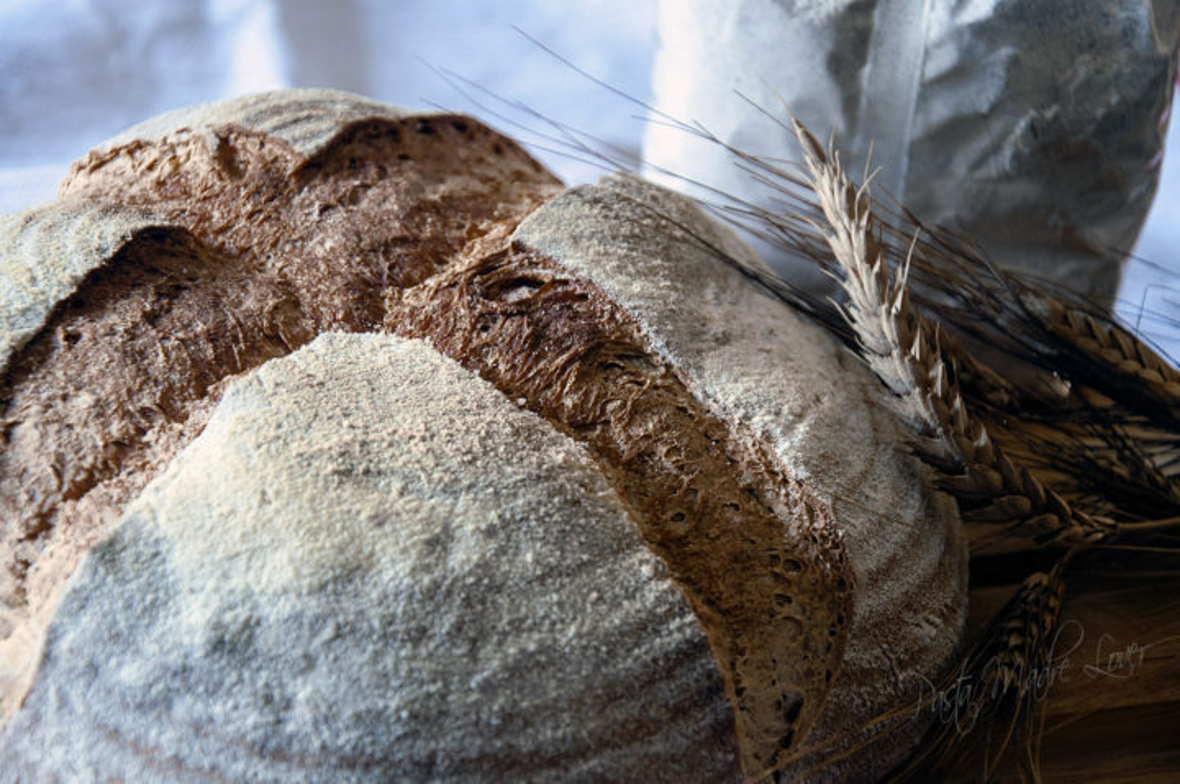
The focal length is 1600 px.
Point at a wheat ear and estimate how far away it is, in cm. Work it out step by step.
Position in the image: (930, 374)
Endpoints: (795, 122), (1041, 542)
Size in the image = √((1041 − 795)² + (542 − 122)²) = 487 px
Real size ≈ 10.5 cm
Depth = focal length × real size / size in the image = 1600 × 10.5 / 487 = 34.5 cm
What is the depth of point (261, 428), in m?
0.314
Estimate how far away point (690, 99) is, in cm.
47.7
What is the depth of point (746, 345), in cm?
36.4
